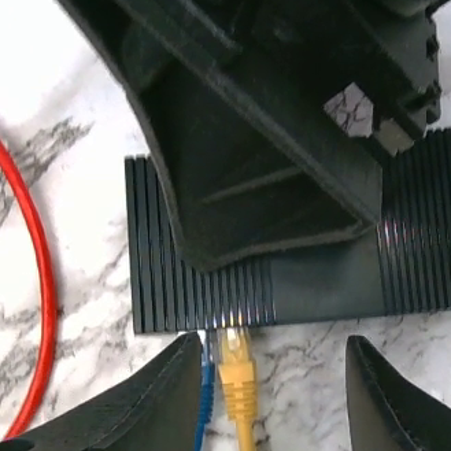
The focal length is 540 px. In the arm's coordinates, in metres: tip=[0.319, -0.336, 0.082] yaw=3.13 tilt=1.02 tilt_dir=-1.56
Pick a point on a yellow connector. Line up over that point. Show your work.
Yellow connector: at (236, 368)
Where the gripper would land: (284, 350)
Gap right in the picture ≈ -0.017 m
Gap up in the picture ≈ -0.006 m
Picture right, in the arm's axes = (cos(yaw), sin(yaw)) = (cos(3.13), sin(3.13)) = (-1.000, 0.012)
Picture up, in the arm's axes = (-sin(yaw), cos(yaw)) = (-0.012, -1.000)
Move = gap right * picture right + gap up * picture up = -0.017 * (-1.000, 0.012) + (-0.006) * (-0.012, -1.000) = (0.017, 0.006) m
Target = tip + move = (0.319, -0.336) + (0.017, 0.006) = (0.336, -0.330) m
Distance to move = sqrt(0.017^2 + 0.006^2) = 0.018 m
Lined up already (within 0.02 m)? 0.018 < 0.02, so yes
